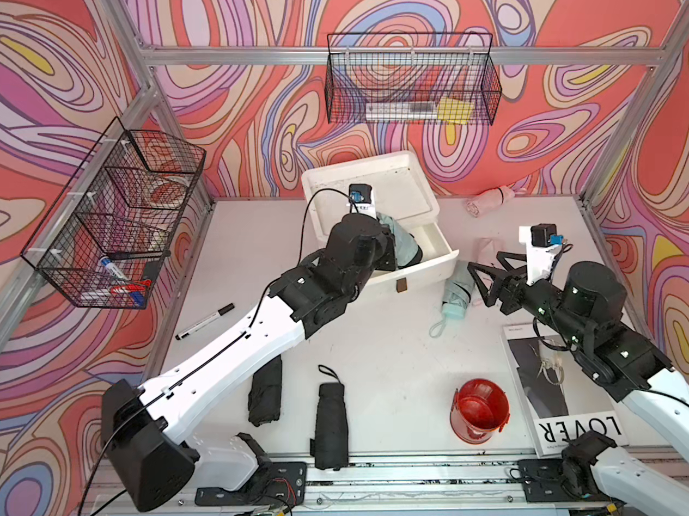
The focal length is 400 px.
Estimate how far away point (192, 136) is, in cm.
108.9
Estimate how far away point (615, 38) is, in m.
0.91
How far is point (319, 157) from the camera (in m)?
1.16
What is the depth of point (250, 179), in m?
1.21
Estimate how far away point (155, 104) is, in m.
0.95
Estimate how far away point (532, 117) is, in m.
1.07
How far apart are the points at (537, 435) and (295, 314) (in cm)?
57.2
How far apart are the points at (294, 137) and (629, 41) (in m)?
0.85
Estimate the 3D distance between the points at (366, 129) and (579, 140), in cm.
59.6
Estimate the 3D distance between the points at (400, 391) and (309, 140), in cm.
69.9
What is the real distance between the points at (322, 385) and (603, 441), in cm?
53.5
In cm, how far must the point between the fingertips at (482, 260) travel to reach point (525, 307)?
11.7
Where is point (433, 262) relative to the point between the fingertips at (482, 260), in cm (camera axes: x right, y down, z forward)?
-7.3, 1.1, 10.7
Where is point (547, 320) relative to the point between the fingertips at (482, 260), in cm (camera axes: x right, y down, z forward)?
7.2, 8.5, -10.1
